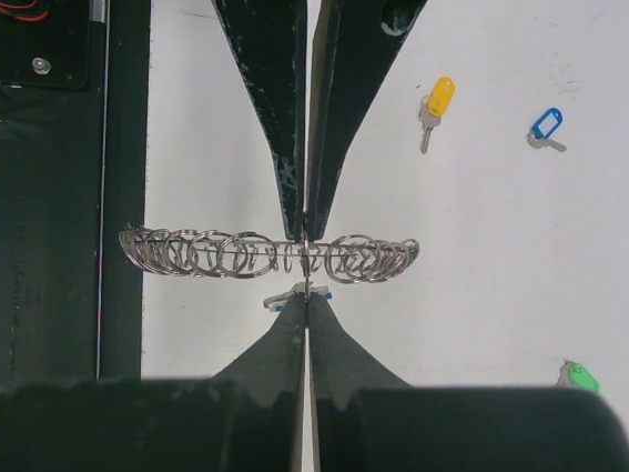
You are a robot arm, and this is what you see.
For the spot at (36, 463) and the spot at (54, 39), which is farther from the camera?
(A) the spot at (36, 463)
(B) the spot at (54, 39)
B
how far away is the spot at (351, 7) from the camera in this shot
(A) 9.1 centimetres
(B) 5.5 centimetres
A
How much distance separates the camera from the spot at (379, 208)?
(A) 24.5 centimetres
(B) 44.3 centimetres
B
How far is the spot at (36, 463) located from the spot at (351, 7)?
(A) 9.2 centimetres
(B) 3.3 centimetres
(C) 5.5 centimetres
(D) 15.5 centimetres
A
7 centimetres — is the spot at (354, 9) closer than that to the camera?
(A) No
(B) Yes
A
Find the depth of the spot at (486, 242).
(A) 24.8 centimetres
(B) 47.2 centimetres
B
